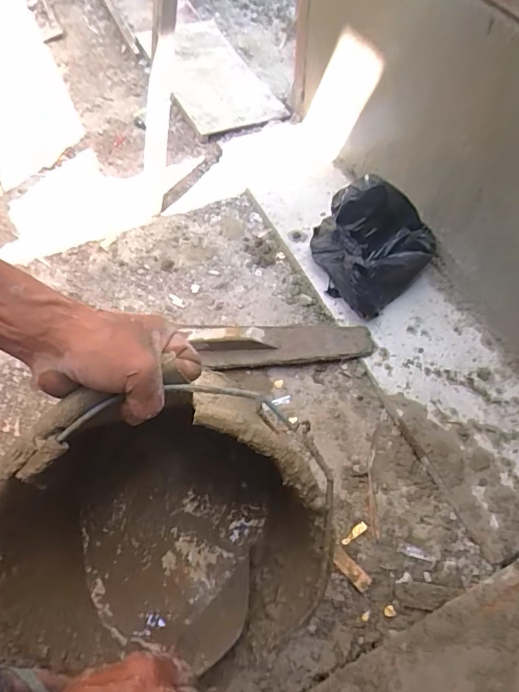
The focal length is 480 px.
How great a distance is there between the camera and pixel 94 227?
1.63 m

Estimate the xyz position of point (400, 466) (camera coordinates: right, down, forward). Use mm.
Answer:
(286, 246, 978)

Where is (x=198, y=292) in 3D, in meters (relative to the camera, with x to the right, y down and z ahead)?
(-0.153, -0.134, 1.212)

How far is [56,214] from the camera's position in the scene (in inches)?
63.76

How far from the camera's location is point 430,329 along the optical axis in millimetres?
1118

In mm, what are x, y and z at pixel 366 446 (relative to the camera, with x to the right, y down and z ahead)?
(223, 208, 1001)

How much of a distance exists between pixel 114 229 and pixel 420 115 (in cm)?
100.7

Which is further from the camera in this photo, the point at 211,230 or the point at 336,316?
the point at 211,230

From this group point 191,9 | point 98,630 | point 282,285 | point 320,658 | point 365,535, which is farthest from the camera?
point 191,9

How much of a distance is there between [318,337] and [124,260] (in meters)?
0.55

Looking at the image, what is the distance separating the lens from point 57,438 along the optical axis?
0.36m

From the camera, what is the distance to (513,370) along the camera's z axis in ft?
3.47

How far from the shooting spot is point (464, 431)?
98.9 cm

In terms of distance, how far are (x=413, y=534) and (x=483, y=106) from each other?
88.1cm

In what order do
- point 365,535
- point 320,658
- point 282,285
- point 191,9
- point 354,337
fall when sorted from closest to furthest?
1. point 320,658
2. point 365,535
3. point 354,337
4. point 282,285
5. point 191,9

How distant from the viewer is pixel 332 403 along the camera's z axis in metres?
1.05

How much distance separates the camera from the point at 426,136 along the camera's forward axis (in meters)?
1.15

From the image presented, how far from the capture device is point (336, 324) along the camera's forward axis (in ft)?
3.67

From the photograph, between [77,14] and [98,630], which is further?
[77,14]

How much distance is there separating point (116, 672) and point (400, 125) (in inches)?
49.59

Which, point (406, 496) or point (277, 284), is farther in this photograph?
point (277, 284)

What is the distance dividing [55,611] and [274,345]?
0.70 metres

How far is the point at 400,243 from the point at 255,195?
2.162 feet
